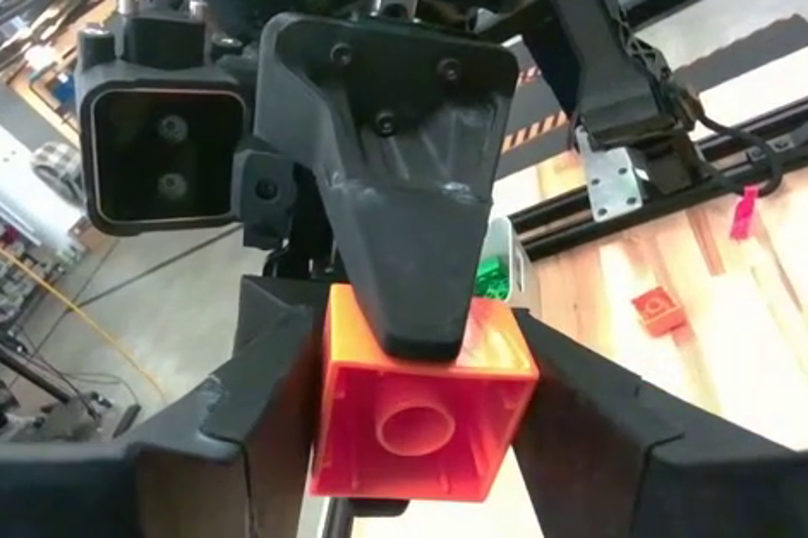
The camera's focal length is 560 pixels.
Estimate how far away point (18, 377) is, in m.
3.699
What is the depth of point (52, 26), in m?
5.023
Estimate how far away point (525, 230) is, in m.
0.665
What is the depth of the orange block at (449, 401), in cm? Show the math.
True size ≈ 3.1 cm
Endpoints: (324, 389), (524, 409)
Apparent size = √((524 − 324)² + (409 − 389)²) = 201 px
Distance from the camera = focal length × true size / apparent size = 560 × 3.1 / 201 = 8.6 cm
